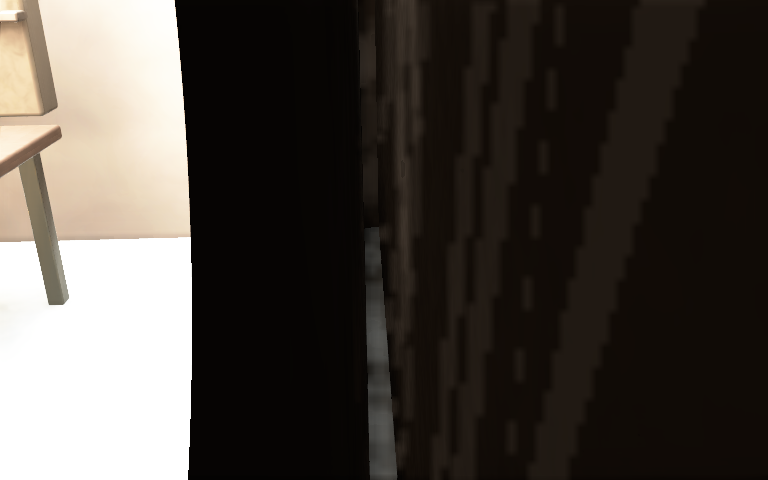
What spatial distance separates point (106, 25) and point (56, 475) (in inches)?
85.41

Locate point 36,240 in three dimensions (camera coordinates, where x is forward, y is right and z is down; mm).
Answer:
(2990, -1457, 2)

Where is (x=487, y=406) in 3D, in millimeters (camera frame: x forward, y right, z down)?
(456, 66, 106)

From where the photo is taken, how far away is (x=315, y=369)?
0.208 ft

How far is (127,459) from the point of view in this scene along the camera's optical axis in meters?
2.170

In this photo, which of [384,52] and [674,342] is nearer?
[674,342]

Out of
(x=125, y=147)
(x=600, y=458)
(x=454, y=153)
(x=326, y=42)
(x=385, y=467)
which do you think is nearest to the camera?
(x=326, y=42)

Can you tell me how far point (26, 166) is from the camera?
2.867 metres

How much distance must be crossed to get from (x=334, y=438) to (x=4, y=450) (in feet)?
8.221

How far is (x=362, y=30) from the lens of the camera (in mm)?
3514

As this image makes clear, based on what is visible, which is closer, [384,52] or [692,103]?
[692,103]

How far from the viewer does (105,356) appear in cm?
271.8

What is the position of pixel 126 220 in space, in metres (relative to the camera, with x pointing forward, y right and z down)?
(3.767, -1.361, -0.103)

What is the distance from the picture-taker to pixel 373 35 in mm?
3525

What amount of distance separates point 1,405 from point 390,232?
148.5 cm

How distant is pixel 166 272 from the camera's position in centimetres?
341.1

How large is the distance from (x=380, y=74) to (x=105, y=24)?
58.99 inches

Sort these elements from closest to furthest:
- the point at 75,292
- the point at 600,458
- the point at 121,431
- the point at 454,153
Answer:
the point at 600,458 < the point at 454,153 < the point at 121,431 < the point at 75,292

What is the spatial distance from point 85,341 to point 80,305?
339mm

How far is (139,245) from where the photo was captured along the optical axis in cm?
372.5

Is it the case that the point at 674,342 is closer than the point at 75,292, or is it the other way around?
the point at 674,342

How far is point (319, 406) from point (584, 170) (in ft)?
0.640

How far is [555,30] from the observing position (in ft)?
0.901
